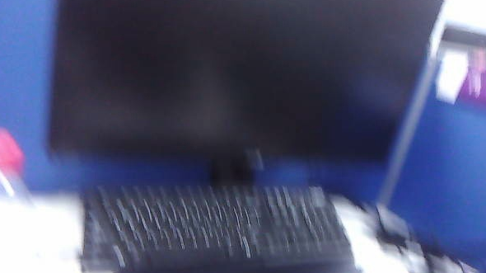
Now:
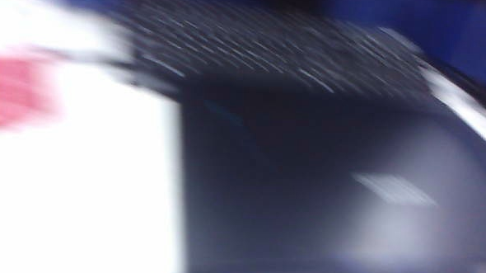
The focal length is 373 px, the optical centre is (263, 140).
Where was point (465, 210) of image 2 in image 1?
out of view
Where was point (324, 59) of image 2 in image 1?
[244, 225]
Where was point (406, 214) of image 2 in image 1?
out of view
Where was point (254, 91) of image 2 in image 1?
[184, 270]
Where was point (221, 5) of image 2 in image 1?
[160, 187]
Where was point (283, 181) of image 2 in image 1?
out of view
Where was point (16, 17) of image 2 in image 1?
out of view
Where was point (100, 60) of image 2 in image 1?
[56, 252]
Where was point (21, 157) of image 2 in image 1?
out of view
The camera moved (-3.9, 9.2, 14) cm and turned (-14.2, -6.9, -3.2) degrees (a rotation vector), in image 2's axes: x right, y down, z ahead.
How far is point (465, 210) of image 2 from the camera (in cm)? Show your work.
Same point in image 1: out of view, so can't triangulate
Depth by eye ≈ 30.4 cm
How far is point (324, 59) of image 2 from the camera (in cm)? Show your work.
Same point in image 1: (244, 225)
Lens distortion: small
Without the rotation = (244, 225) rotated by (14.2, 6.9, 3.2) degrees = (287, 131)
Disparity in y = 131 − 59 = 72 px
Pixels from centre = 131 − 140 = -9 px
Depth = (focal length × move down − pixels from centre × move ahead) ÷ disparity = (373 × 9.2 − (-9) × 14) ÷ 72 = (3431.6 − (-126)) ÷ 72 = 3557.6 ÷ 72 = 49.4 cm
